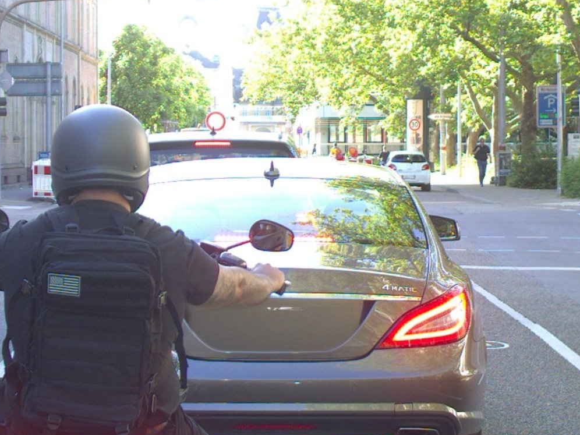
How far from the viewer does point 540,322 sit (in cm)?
1713

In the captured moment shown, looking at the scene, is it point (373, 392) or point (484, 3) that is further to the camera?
point (484, 3)

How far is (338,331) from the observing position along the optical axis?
8000 millimetres

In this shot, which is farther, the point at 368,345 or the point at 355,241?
the point at 355,241

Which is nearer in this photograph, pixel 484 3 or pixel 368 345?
pixel 368 345

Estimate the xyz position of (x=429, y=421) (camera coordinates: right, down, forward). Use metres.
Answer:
(0.56, 0.81, 7.96)

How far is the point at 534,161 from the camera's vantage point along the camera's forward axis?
235ft

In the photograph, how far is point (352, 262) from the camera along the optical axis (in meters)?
8.10

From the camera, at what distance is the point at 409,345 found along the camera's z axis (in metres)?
8.00

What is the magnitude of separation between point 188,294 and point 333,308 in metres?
3.07

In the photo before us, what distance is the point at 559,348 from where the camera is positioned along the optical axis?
15.0m

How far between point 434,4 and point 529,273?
47.8 m

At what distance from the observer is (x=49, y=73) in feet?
212

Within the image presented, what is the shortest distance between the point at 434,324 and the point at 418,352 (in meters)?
0.14

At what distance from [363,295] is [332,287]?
0.19 meters

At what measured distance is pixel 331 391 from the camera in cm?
786

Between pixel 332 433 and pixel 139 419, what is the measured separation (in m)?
3.11

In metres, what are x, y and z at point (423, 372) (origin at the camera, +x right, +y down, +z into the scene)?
(0.53, 0.61, 7.94)

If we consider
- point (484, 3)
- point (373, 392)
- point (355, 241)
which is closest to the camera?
point (373, 392)

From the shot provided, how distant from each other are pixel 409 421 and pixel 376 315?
445mm

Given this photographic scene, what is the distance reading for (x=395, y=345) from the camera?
7.99m

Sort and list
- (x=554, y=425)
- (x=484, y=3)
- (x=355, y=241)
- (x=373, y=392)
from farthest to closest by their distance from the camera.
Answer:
(x=484, y=3) → (x=554, y=425) → (x=355, y=241) → (x=373, y=392)

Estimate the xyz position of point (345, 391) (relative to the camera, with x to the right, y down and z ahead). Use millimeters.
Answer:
(220, 685, 7923)
